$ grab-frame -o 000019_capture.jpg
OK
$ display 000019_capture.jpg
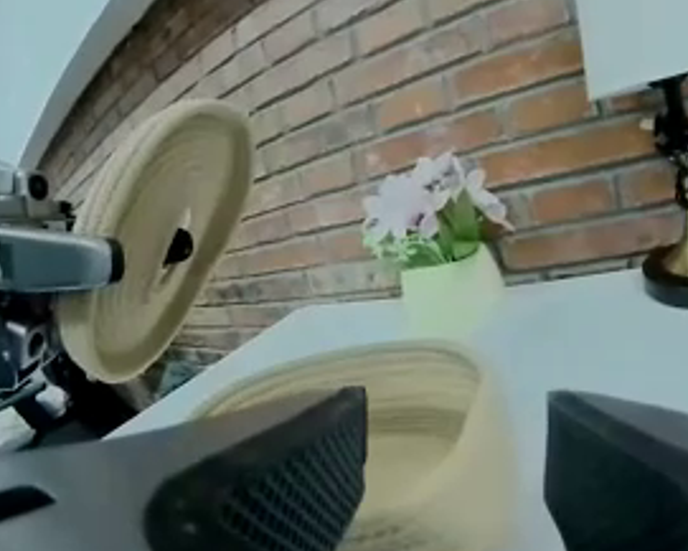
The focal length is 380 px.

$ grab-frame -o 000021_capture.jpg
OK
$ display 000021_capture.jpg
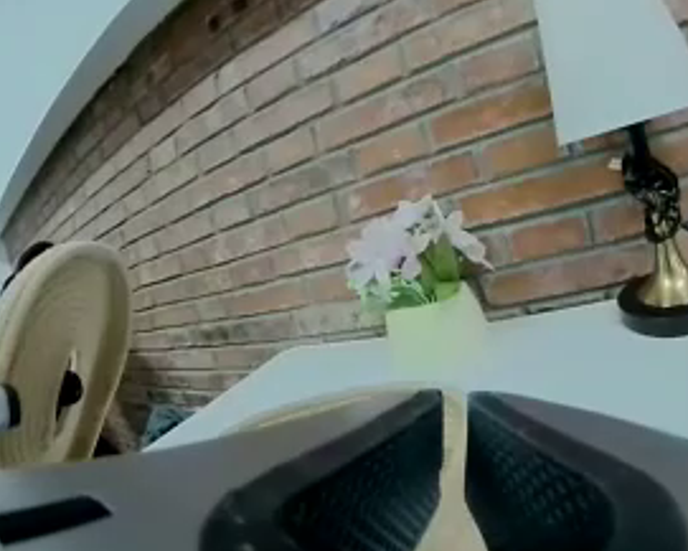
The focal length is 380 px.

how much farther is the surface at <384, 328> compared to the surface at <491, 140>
approximately 0.198 meters
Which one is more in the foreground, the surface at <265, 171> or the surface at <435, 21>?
the surface at <435, 21>
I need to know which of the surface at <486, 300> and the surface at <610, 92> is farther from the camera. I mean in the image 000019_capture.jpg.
the surface at <486, 300>
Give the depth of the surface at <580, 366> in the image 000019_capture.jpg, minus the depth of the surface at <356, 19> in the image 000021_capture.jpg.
-0.214 meters
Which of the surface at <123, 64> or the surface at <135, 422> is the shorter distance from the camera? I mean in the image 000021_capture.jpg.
the surface at <123, 64>
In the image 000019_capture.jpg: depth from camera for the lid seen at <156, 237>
approximately 0.273 meters
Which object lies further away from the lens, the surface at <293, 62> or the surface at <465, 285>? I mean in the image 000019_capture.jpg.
the surface at <293, 62>
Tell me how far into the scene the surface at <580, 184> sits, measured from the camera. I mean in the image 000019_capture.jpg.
approximately 0.398 meters
